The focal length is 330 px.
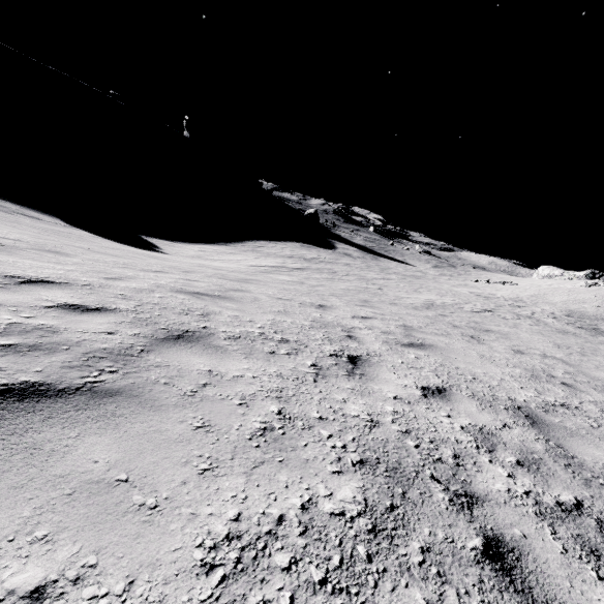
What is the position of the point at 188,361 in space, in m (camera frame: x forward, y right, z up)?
(2.98, -1.03, -0.54)

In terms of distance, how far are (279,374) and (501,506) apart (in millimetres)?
1966

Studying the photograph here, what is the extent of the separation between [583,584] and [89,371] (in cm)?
318

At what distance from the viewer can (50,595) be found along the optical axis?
102cm

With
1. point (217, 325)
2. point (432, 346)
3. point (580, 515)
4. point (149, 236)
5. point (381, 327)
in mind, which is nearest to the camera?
point (580, 515)

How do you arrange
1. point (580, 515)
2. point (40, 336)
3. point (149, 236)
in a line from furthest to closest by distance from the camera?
point (149, 236) > point (40, 336) > point (580, 515)

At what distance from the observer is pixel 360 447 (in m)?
2.35

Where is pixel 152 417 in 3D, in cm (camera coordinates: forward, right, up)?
(202, -92, -71)

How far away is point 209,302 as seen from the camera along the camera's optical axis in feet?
18.0

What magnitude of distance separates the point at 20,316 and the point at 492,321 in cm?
1519

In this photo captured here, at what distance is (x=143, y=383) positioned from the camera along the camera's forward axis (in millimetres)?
2395

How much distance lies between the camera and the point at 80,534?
4.02ft

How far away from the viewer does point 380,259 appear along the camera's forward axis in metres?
59.4

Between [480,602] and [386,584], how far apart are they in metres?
0.44

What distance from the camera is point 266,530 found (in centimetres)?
147

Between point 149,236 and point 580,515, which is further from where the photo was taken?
point 149,236

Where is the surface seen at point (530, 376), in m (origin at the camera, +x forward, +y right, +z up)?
(5.99, 4.12, -1.37)

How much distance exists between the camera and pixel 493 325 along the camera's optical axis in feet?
41.0

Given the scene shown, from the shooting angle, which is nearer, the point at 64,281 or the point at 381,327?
the point at 64,281

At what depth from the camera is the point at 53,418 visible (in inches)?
70.0

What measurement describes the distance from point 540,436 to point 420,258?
71.3 meters

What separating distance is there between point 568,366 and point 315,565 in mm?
8999

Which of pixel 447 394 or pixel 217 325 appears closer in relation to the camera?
pixel 447 394
